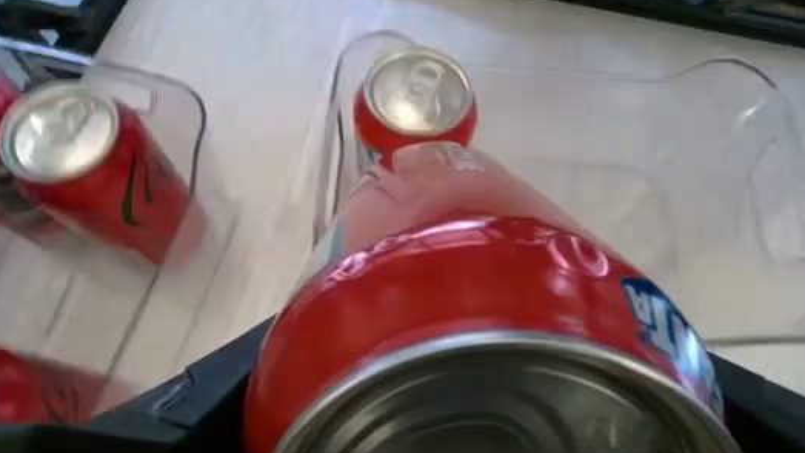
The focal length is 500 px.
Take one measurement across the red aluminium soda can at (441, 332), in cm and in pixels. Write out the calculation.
True span ≈ 5.9 cm
Endpoints: (270, 332), (693, 332)
Span in the image = 693 - 270 = 423 px
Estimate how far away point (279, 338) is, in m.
0.07
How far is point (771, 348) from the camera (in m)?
0.34
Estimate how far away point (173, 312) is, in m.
0.34
